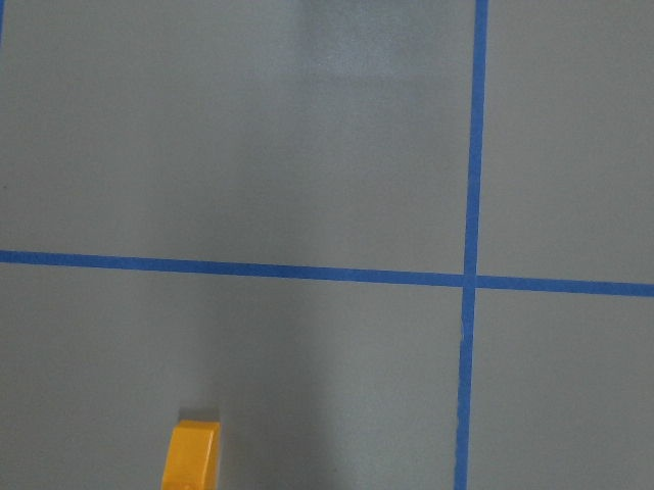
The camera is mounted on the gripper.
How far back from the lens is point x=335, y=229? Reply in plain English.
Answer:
Along the camera's viewing axis, point x=335, y=229 is 37.6 cm out.
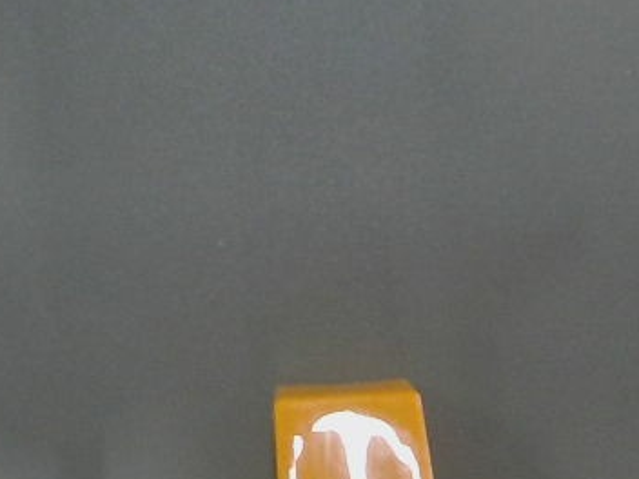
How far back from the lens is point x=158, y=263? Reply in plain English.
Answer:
Along the camera's viewing axis, point x=158, y=263 is 19.8 cm out.
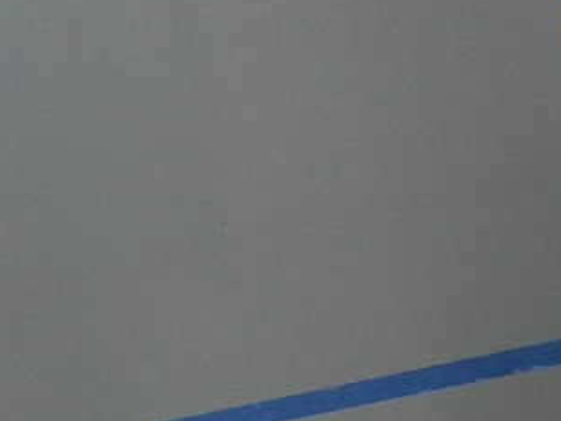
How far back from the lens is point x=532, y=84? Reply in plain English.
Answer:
Along the camera's viewing axis, point x=532, y=84 is 33.4 cm out.
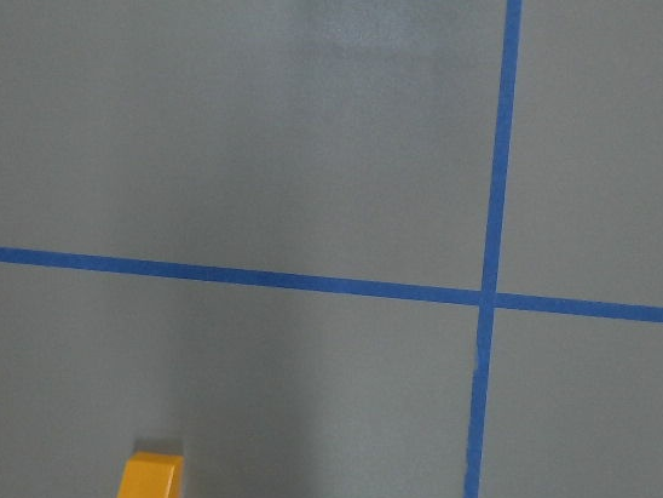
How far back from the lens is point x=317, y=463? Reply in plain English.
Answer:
Along the camera's viewing axis, point x=317, y=463 is 36.6 cm out.
